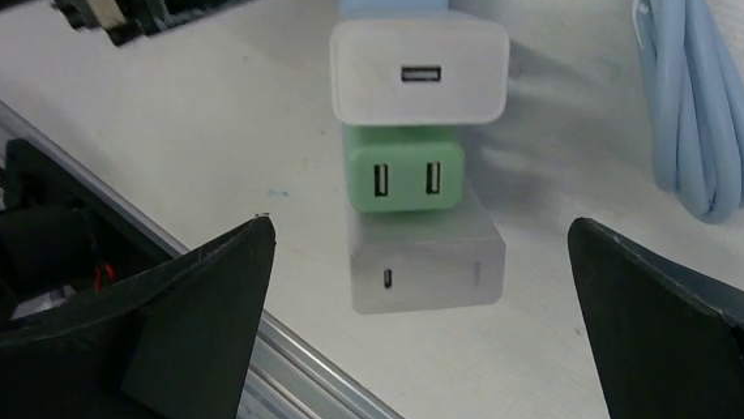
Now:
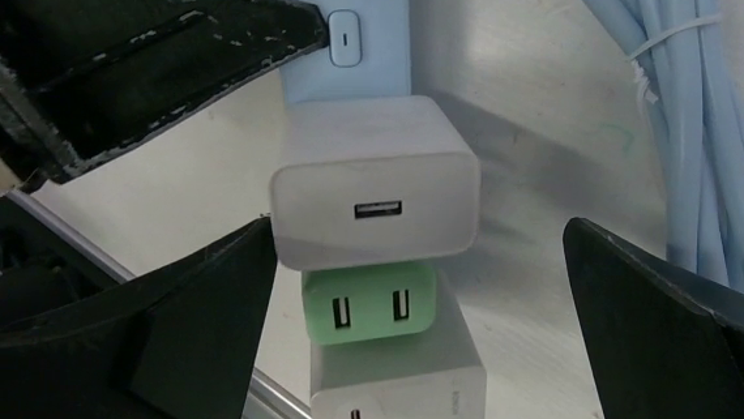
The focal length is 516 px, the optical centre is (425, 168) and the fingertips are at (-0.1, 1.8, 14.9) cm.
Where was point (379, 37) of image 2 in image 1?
out of view
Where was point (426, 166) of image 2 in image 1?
[464, 36]
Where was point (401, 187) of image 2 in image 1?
[442, 53]
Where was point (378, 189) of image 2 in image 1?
[422, 53]
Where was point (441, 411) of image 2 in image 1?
[464, 282]
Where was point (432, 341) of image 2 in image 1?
[457, 220]
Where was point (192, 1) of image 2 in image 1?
out of view
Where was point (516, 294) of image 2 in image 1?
[522, 209]
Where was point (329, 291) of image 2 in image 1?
[372, 156]
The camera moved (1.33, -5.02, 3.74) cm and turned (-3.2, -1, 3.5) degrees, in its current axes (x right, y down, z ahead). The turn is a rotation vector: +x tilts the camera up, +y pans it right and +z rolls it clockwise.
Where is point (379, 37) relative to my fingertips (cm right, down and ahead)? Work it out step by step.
Same point in image 1: out of view, so can't triangulate
Estimated depth ≈ 17.1 cm
Right of the camera = (x − centre x) × depth ÷ focal length = (379 − 425) × 17.1 ÷ 516 = -1.5 cm
Down from the camera = (y − centre y) × depth ÷ focal length = (37 − 168) × 17.1 ÷ 516 = -4.3 cm
Offset = (right, down, depth) − fingertips = (-1.5, -4.3, 17.1) − (-0.1, 1.8, 14.9) = (-1.4, -6.1, 2.2) cm
Between the fingers? no
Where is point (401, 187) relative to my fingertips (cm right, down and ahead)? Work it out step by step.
Same point in image 1: (442, 53)
Lens distortion: small
Corrected for the turn = (442, 53) rotated by (3.2, 1, -3.5) degrees = (443, 21)
Shift in y = 21 − 187 = -166 px
Pixels from centre = 21 − 168 = -147 px
Depth = (focal length × move down − pixels from centre × move ahead) ÷ shift = (516 × (-5.02) − (-147) × 3.74) ÷ (-166) = (-2590.32 − (-549.78)) ÷ (-166) = -2040.54 ÷ (-166) = 12.3 cm
Right of the camera = (x − centre x) × depth ÷ focal length = (401 − 425) × 12.3 ÷ 516 = -0.6 cm
Down from the camera = (y − centre y) × depth ÷ focal length = (187 − 168) × 12.3 ÷ 516 = 0.5 cm
Offset = (right, down, depth) − fingertips = (-0.6, 0.5, 12.3) − (-0.1, 1.8, 14.9) = (-0.5, -1.3, -2.6) cm
Between the fingers? no
